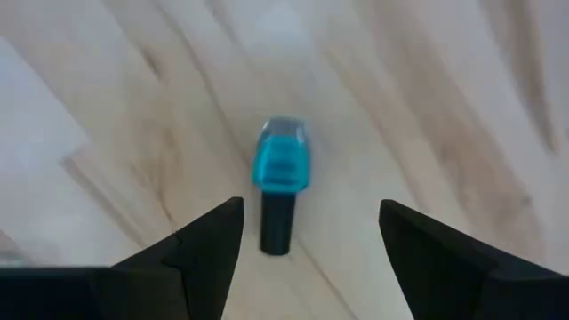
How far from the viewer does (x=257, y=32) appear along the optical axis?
0.124 metres

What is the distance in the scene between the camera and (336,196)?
0.146m

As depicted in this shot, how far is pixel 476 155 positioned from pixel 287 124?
0.310 feet

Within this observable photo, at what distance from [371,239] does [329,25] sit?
10.7 centimetres

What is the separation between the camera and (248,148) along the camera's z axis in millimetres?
138

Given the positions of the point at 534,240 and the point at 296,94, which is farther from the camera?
the point at 534,240

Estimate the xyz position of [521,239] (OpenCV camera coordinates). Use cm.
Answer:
(12.8, 4.2, 15.5)

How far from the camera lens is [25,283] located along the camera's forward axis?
3.5cm

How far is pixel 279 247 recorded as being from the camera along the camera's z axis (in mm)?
138

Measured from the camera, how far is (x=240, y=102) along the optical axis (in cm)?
13.2

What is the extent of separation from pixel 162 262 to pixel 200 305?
0.016 meters

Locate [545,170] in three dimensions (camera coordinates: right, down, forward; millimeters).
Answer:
(131, 4, 144)

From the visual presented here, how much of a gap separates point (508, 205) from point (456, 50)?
8.6 centimetres

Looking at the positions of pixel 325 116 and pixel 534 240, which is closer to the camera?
pixel 325 116

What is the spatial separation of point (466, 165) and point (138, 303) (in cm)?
15.1

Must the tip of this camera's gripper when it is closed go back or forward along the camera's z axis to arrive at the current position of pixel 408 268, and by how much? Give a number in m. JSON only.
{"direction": "back", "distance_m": 0.025}

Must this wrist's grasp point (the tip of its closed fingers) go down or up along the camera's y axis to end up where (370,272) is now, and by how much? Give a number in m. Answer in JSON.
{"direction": "down", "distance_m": 0.042}

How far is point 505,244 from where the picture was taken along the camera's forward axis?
6.12 inches

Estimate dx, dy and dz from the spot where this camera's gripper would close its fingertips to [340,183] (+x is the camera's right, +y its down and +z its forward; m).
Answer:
(0.017, -0.008, 0.035)

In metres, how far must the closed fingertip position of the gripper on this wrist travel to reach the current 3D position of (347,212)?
0.045

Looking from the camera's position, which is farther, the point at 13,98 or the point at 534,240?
the point at 534,240

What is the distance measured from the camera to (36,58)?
12.5cm

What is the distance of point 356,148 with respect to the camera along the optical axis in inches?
5.48

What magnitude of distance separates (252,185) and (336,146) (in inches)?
1.79

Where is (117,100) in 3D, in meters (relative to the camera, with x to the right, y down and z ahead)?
(-0.076, -0.028, 0.131)
